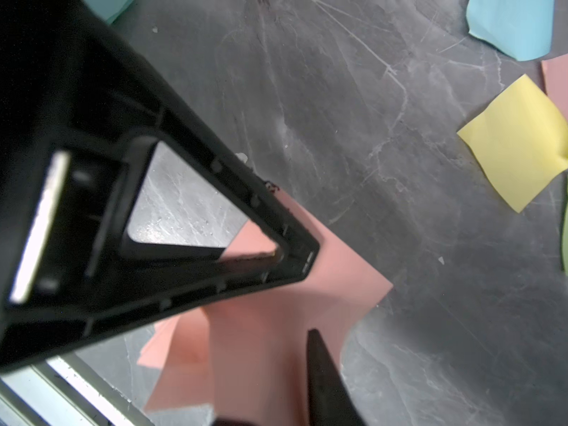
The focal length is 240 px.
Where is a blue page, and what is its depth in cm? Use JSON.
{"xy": [513, 24], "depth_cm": 19.2}
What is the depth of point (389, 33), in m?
0.19
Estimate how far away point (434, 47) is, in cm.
19.4
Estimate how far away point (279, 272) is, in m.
0.08
